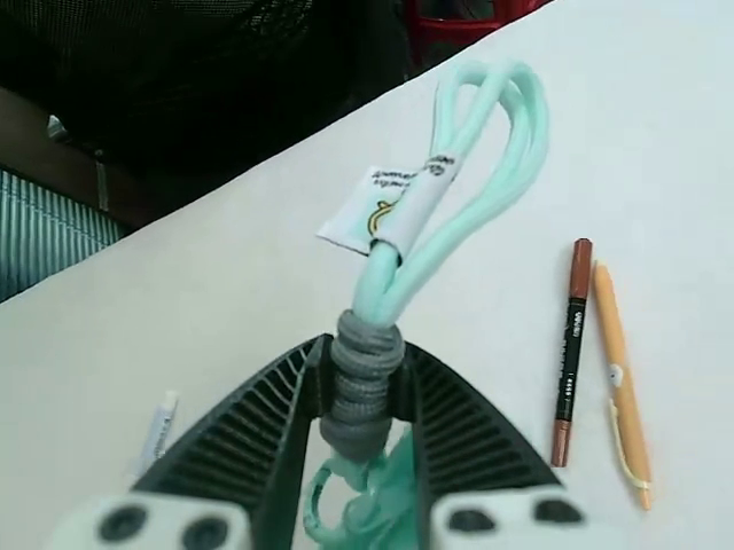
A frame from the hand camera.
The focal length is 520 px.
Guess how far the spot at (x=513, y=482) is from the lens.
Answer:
8.7 cm
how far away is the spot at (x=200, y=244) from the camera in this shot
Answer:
48.1 cm
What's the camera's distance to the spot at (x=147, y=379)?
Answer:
44.5 cm
